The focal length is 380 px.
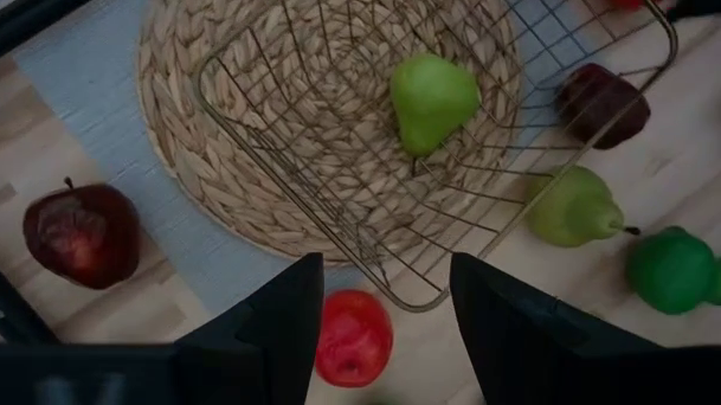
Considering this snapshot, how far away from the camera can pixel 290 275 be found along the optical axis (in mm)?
87

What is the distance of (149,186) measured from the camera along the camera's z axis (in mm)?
359

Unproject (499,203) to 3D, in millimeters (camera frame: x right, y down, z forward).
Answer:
(147, 1, 409)

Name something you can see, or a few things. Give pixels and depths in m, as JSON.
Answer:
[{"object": "red apple", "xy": [354, 336], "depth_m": 0.318}, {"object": "dark apple", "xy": [82, 230], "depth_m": 0.287}]

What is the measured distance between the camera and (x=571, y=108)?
380 mm

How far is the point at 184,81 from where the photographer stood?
1.160ft

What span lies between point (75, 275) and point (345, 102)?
0.887 ft

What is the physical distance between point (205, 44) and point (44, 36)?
0.473 ft

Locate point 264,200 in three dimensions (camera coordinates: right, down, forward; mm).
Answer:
(-92, -2, 366)

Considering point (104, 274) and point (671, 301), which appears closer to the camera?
point (104, 274)

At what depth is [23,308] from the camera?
0.337 metres

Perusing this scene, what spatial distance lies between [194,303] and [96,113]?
0.660 ft

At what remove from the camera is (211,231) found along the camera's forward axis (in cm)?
36.7

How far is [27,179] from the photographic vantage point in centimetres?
34.5

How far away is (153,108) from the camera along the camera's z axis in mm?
351

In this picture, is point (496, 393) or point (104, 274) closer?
point (496, 393)

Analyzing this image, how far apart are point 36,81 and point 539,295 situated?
44.6 centimetres

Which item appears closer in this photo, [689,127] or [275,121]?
[275,121]
